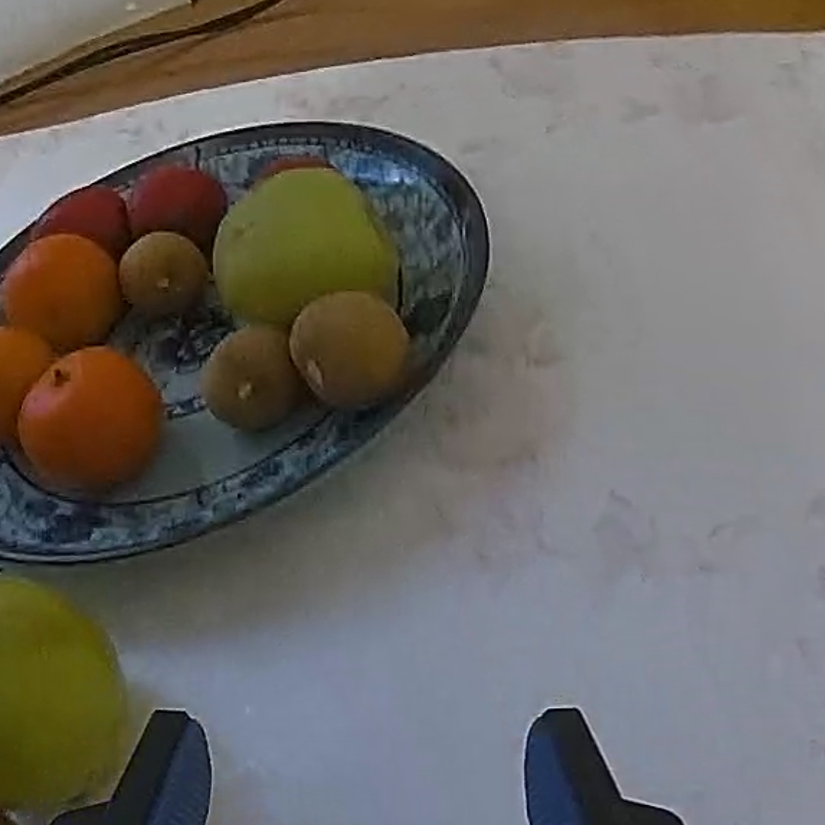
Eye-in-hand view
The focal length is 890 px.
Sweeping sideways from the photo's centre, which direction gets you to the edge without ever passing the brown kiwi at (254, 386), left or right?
right

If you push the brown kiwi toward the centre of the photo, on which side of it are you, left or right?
left

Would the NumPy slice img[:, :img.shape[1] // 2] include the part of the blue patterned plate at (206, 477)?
yes

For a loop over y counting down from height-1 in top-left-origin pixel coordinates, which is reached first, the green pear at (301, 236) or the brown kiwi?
the brown kiwi

